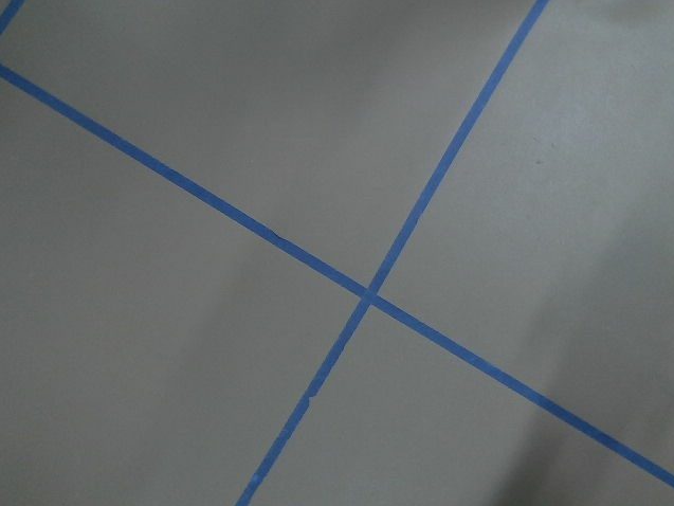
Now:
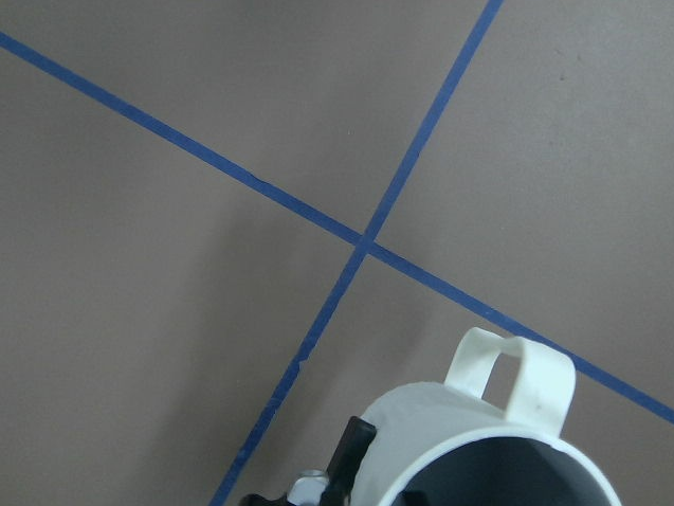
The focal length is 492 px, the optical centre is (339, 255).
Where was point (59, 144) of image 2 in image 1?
[106, 200]
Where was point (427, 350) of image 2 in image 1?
[420, 390]
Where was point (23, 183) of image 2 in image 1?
[72, 233]
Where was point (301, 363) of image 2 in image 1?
[310, 399]
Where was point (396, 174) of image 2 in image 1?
[397, 237]
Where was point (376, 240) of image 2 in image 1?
[379, 294]
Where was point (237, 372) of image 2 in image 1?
[254, 405]
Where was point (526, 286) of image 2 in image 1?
[505, 336]
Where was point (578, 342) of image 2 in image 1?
[548, 386]
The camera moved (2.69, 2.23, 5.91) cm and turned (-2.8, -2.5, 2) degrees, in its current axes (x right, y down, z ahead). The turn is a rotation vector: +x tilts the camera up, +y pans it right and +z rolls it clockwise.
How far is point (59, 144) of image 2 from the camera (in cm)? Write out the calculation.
Match in image 1: (106, 200)
Lens distortion: small
Corrected for the turn = (106, 200) rotated by (2.8, 2.5, -2) degrees = (128, 185)
Disparity in x = 128 - 59 = 69 px
Pixels from centre = 128 - 339 = -211 px
Depth = (focal length * move right - pixels from centre * move ahead) / disparity = (492 * 2.69 - (-211) * 5.91) / 69 = (1323.48 - (-1247.01)) / 69 = 2570.49 / 69 = 37.3 cm
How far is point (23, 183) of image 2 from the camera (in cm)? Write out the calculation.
Match in image 1: (72, 233)
Lens distortion: small
Corrected for the turn = (72, 233) rotated by (2.8, 2.5, -2) degrees = (97, 218)
Disparity in x = 97 - 23 = 74 px
Pixels from centre = 97 - 339 = -242 px
Depth = (focal length * move right - pixels from centre * move ahead) / disparity = (492 * 2.69 - (-242) * 5.91) / 74 = (1323.48 - (-1430.22)) / 74 = 2753.7 / 74 = 37.2 cm
